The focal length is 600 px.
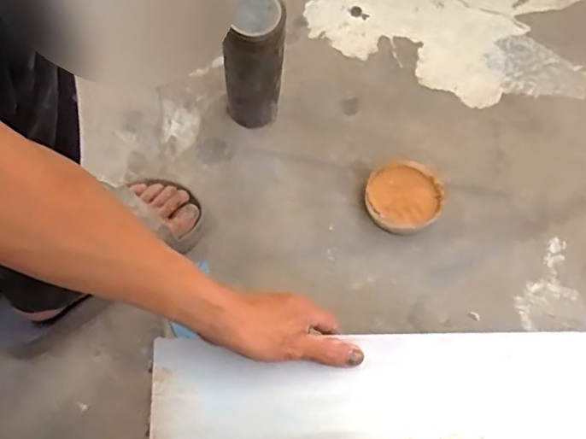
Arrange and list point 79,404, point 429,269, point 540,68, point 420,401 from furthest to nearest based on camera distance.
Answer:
point 540,68 → point 429,269 → point 79,404 → point 420,401

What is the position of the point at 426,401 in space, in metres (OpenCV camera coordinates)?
(0.117, 0.160, 0.523)

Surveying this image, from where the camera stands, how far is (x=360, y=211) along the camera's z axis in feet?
2.554

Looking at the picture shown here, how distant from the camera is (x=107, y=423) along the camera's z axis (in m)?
0.675

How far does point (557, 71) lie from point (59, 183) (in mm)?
737

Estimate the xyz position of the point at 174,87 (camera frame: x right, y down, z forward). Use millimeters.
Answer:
(-163, -181, 819)

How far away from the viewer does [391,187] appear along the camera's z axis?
2.541 feet

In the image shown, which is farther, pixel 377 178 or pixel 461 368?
pixel 377 178

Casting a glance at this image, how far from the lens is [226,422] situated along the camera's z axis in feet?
1.678

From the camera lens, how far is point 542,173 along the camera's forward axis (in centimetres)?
80.5

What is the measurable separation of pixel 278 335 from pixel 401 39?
21.13 inches

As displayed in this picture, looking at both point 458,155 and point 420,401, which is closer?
point 420,401

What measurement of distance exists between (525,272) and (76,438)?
57.7 cm

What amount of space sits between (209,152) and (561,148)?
47.8cm

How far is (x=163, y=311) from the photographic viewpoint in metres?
0.455

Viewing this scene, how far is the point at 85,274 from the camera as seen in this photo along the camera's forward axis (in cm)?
40.4

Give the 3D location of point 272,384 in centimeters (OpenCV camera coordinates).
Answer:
(-1.7, 14.4, 52.0)

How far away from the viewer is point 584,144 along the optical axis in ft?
2.674

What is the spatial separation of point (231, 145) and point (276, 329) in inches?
14.25

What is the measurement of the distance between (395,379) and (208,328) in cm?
17.5

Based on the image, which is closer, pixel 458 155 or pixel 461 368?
pixel 461 368

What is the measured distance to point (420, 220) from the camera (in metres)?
0.763

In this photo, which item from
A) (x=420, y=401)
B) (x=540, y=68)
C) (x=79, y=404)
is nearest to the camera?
(x=420, y=401)
